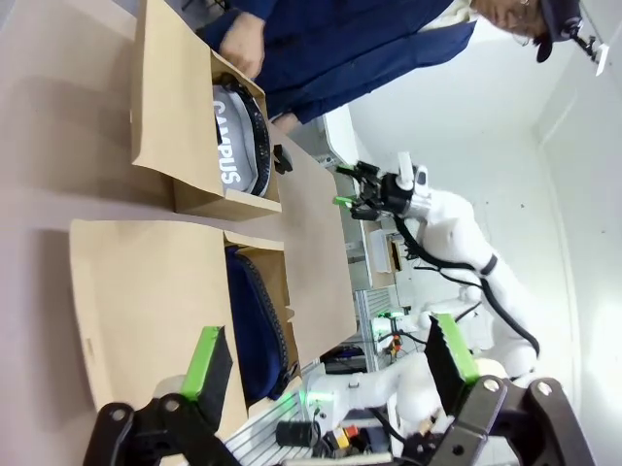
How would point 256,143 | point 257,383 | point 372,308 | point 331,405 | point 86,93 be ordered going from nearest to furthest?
point 86,93 < point 257,383 < point 256,143 < point 331,405 < point 372,308

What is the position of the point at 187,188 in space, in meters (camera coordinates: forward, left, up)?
(0.469, 0.173, 0.069)

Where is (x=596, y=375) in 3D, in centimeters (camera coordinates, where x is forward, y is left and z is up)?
(218.5, -250.1, -120.3)

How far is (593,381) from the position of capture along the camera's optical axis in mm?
2209

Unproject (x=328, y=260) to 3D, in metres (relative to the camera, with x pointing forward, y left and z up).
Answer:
(1.080, -0.055, -0.069)

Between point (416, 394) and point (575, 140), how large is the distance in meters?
2.849

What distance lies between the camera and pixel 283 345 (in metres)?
0.460

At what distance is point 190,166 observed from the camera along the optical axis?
0.361 m

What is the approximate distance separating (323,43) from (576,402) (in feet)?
11.913

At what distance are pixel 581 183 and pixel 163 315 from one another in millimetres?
3331

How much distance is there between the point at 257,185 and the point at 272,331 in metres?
0.256

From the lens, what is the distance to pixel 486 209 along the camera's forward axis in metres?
3.203

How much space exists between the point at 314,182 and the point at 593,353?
2.992m

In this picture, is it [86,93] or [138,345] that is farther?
[86,93]

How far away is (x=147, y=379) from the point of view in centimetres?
28.2

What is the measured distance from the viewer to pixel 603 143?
202.0cm

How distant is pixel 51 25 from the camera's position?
28.1 centimetres

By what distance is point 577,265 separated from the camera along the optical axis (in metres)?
2.575

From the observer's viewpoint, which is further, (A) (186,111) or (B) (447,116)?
(B) (447,116)

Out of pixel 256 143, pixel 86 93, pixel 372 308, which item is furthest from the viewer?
pixel 372 308

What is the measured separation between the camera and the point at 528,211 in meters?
3.018

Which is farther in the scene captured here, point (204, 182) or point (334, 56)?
point (334, 56)

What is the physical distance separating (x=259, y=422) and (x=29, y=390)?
26.60 inches
